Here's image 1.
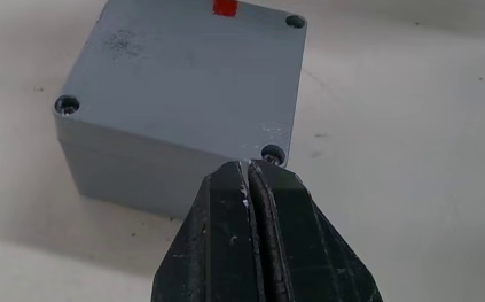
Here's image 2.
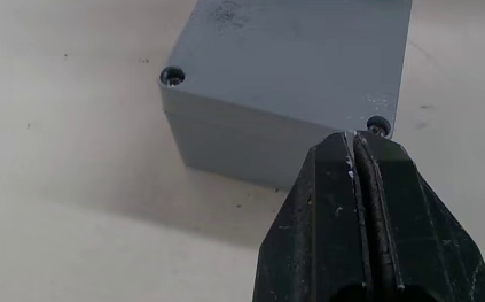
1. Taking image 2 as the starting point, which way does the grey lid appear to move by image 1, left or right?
Left
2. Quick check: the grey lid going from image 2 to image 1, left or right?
Left
